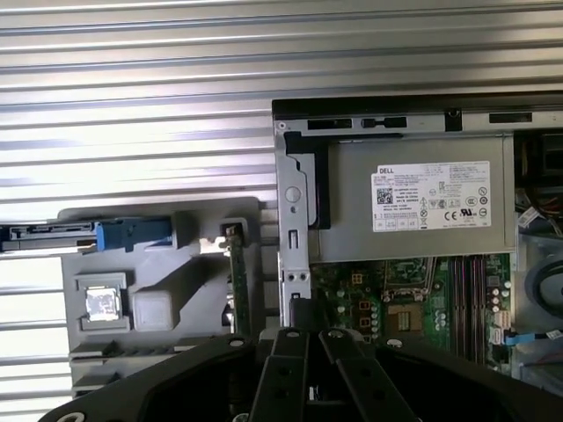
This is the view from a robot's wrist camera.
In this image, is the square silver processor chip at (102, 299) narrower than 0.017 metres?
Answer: no
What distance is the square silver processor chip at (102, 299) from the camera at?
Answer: approx. 363 millimetres
